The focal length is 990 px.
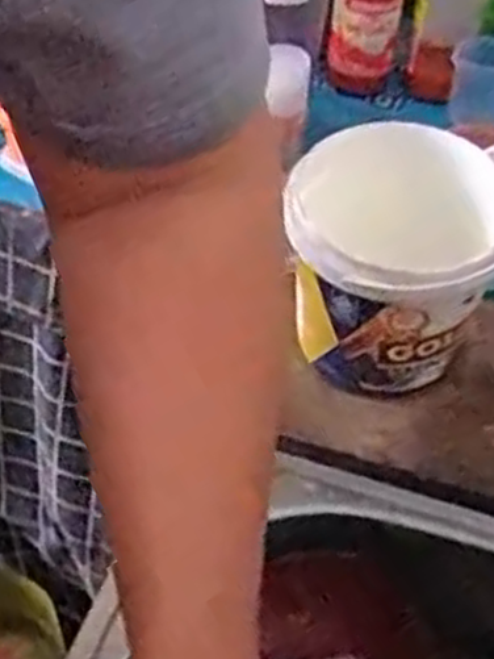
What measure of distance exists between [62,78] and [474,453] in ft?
1.259

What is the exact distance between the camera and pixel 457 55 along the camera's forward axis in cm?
86.1

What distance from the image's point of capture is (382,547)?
2.005 feet

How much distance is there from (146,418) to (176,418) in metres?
0.013

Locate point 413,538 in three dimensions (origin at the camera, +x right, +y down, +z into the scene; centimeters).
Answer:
(9.9, 12.4, 59.9)

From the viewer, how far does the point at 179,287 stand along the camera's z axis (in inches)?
14.59

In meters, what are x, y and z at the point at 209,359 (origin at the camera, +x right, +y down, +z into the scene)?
(-0.014, 0.011, 0.371)

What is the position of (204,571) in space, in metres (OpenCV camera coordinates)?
(-0.016, 0.092, 0.380)

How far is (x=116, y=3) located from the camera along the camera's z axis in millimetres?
281

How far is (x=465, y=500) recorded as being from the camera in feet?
1.940

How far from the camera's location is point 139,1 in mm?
284

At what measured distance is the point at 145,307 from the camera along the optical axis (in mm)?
375

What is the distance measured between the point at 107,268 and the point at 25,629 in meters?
0.811

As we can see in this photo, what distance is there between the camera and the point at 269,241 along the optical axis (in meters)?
0.389

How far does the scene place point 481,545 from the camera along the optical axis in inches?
22.90
